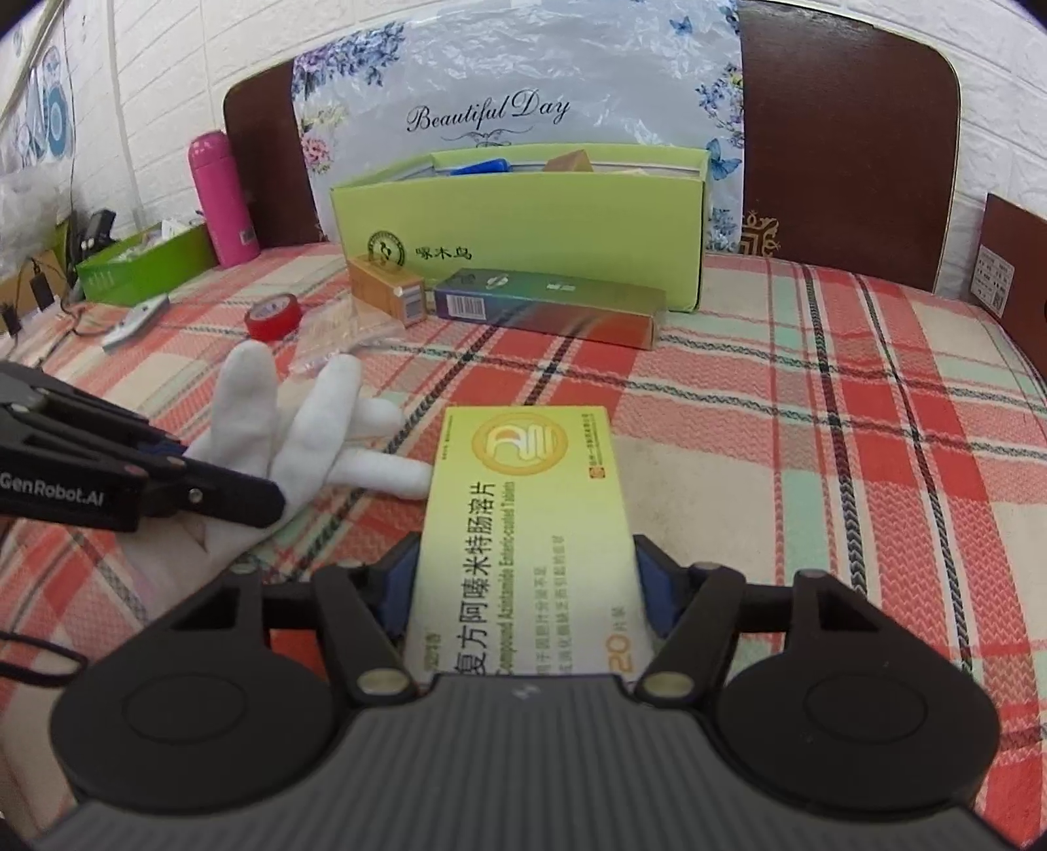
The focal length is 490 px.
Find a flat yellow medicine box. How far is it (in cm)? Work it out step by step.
Position in the image: (524, 485)
Endpoints: (421, 543), (632, 541)
Apparent size = sqrt((632 - 421)**2 + (543 - 541)**2) = 211 px
Physical size ~ 5.8 cm
Depth = focal length * physical size / apparent size = 490 * 5.8 / 211 = 13.5 cm
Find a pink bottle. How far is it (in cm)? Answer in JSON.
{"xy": [220, 197], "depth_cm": 49.3}
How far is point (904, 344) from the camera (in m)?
0.25
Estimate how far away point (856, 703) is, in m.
0.04
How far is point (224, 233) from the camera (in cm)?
52.2
